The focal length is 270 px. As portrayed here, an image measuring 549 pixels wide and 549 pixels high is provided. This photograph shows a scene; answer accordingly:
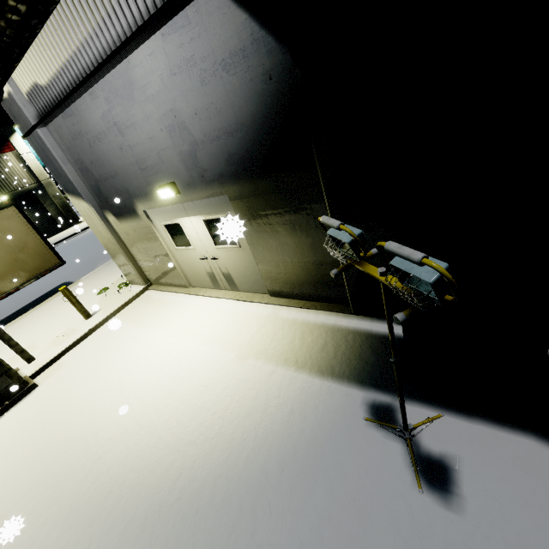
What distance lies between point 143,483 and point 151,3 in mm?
6568

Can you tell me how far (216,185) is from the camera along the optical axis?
517cm

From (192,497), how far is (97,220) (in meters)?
7.59

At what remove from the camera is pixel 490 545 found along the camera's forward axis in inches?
90.8

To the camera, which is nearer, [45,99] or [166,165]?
[166,165]

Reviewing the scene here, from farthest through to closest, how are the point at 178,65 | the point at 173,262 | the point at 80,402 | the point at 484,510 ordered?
1. the point at 173,262
2. the point at 80,402
3. the point at 178,65
4. the point at 484,510

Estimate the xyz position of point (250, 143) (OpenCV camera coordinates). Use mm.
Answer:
(-383, -2048, 4297)

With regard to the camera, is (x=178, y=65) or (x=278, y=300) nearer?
(x=178, y=65)

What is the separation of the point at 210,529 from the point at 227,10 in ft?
19.9

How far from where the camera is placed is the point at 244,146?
4379mm

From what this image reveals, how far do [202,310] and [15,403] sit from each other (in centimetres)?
455

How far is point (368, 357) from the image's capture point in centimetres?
423

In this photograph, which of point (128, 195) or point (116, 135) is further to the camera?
point (128, 195)

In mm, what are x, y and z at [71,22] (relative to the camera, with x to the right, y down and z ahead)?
(-3421, -4246, 4629)

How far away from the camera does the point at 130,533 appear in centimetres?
326

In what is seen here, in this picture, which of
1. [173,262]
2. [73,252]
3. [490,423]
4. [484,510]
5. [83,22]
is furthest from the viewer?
[73,252]

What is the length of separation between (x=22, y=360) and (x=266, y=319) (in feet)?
23.2

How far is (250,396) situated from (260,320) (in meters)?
1.79

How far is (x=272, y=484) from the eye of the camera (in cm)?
321

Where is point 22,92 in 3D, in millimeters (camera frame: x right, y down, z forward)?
(-5955, -4311, 6492)

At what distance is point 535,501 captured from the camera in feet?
8.00

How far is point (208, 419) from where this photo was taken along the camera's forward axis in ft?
13.8

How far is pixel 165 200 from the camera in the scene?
245 inches
